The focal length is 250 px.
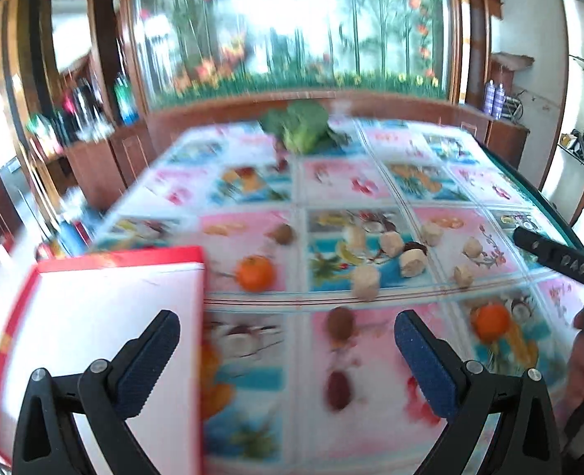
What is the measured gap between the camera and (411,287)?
0.221 meters

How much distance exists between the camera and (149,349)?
0.248ft

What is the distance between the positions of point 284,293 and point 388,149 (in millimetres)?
394

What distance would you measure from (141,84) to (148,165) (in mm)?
487

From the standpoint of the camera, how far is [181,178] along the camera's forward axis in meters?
0.412

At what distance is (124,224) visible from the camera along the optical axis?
31.2 centimetres

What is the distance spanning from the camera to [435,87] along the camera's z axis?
3.574 feet

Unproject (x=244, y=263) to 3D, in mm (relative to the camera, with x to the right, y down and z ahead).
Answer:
(-42, 23, 222)

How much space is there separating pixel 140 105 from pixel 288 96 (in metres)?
0.825

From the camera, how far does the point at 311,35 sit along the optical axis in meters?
0.987

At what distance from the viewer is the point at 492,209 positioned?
1.019ft

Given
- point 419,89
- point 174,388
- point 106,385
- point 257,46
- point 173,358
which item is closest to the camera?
point 106,385

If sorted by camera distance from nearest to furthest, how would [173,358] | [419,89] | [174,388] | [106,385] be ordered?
[106,385] → [174,388] → [173,358] → [419,89]

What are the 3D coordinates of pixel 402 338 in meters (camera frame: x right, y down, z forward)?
(0.048, 0.044, 0.097)

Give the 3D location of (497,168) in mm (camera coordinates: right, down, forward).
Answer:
(475, -162, 430)

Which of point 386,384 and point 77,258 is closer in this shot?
point 386,384

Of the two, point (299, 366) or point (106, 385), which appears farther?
point (299, 366)

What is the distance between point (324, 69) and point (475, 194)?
3.623 feet

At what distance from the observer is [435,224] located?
264mm

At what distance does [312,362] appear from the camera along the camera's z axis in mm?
175

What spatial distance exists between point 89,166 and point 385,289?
64.48 inches

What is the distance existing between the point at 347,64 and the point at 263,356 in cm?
137.8

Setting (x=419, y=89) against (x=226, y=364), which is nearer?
(x=226, y=364)
